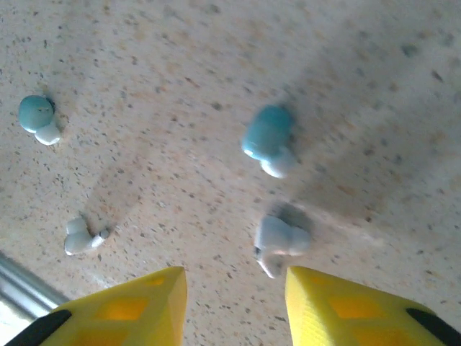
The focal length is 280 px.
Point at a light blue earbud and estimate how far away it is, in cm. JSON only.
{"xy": [266, 138], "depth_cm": 10.3}
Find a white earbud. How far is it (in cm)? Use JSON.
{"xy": [280, 240], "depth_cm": 12.2}
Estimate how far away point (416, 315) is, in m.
0.060
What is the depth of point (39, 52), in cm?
15.1
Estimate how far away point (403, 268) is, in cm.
11.1
